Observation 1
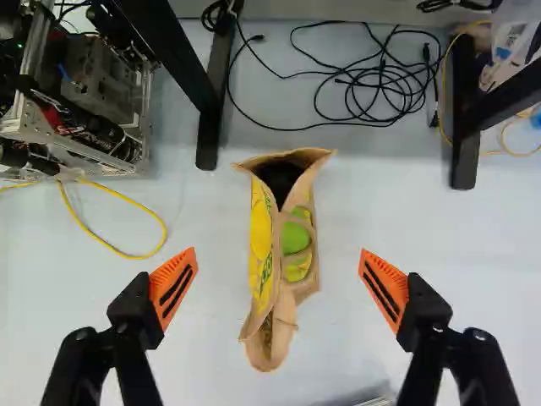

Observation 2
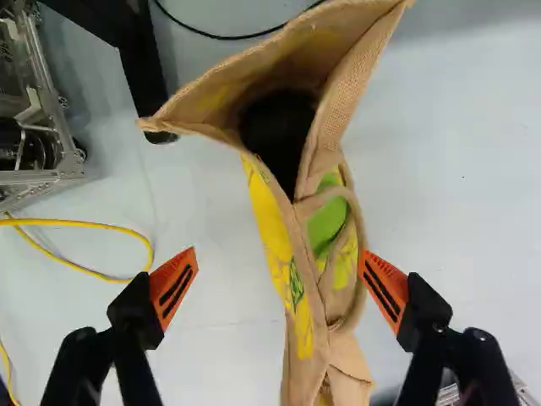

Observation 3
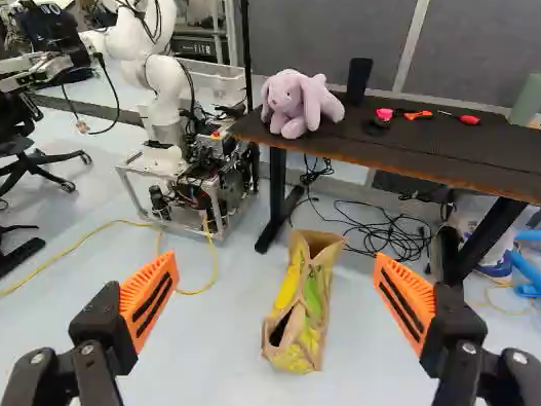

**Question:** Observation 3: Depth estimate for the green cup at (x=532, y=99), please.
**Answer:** 0.840 m.

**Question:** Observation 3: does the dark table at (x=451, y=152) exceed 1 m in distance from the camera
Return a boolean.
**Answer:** False

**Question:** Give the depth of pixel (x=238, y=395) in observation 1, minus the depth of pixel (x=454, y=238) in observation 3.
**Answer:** -0.568 m.

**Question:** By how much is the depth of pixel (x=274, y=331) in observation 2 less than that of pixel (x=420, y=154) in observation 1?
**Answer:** 0.156 m.

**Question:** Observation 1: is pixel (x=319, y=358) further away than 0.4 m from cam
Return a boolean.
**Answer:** True

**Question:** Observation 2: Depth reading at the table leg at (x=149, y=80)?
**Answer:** 0.404 m.

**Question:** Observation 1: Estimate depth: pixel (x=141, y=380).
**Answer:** 0.082 m.

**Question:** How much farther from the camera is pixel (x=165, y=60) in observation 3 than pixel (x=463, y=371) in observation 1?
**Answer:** 0.735 m.

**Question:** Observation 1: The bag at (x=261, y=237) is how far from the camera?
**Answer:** 0.563 m.

